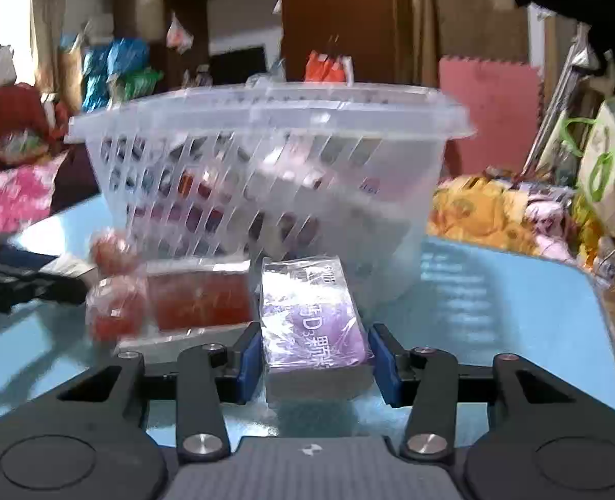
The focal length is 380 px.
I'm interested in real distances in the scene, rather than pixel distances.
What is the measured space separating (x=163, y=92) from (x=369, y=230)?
3337mm

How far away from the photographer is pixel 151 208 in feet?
0.850

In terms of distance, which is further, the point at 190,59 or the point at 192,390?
the point at 190,59

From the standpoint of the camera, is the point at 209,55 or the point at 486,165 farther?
the point at 209,55

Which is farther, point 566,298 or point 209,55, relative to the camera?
point 209,55

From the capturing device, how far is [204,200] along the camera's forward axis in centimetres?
24.2

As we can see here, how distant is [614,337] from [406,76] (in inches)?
96.50

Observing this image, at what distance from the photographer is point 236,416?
169 millimetres

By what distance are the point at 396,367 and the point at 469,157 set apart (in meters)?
2.731

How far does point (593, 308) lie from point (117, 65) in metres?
3.444

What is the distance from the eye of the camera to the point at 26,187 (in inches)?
52.95

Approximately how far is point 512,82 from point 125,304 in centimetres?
274.2

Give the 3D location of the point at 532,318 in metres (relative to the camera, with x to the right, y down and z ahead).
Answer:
(0.152, 0.047, 0.224)

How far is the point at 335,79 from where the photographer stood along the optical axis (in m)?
2.262

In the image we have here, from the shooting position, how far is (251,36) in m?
2.909

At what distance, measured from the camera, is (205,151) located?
219 mm

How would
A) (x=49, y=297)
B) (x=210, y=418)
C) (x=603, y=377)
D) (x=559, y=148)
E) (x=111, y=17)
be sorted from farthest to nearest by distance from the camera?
(x=111, y=17) > (x=559, y=148) > (x=49, y=297) > (x=603, y=377) > (x=210, y=418)

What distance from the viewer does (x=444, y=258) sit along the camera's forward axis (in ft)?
0.984

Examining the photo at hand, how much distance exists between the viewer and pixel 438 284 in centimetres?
26.8

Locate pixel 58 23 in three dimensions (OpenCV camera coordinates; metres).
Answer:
(-2.481, -2.201, 2.667)

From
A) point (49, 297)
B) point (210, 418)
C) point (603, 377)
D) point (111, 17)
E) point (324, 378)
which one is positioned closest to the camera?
point (210, 418)

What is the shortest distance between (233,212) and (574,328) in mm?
243

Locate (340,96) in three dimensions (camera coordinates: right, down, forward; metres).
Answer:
(0.031, -0.148, 0.348)
